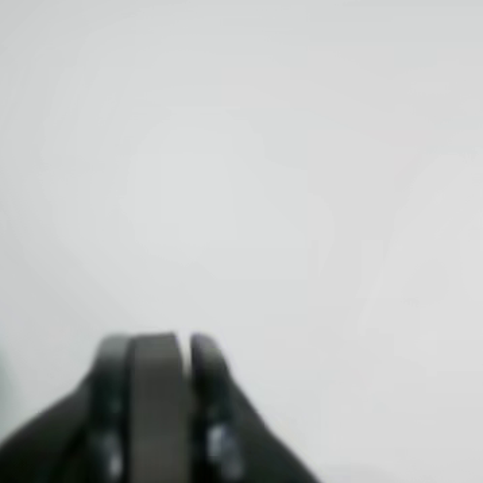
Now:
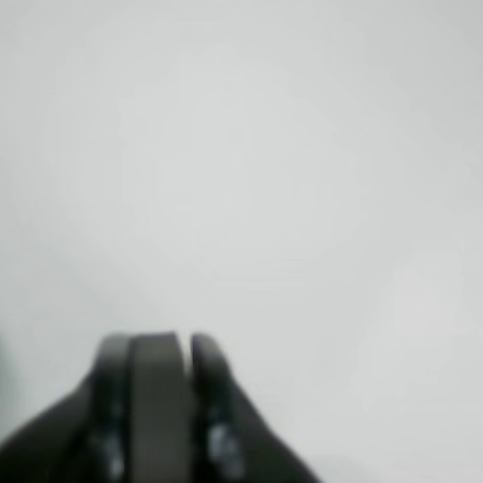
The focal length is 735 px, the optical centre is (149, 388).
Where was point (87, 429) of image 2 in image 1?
on the gripper
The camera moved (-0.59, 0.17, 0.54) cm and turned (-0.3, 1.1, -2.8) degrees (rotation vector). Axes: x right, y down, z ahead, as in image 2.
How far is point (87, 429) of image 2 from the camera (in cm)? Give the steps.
Match in image 1: it moves with the camera, so can't triangulate
Estimated depth ≈ 9.6 cm
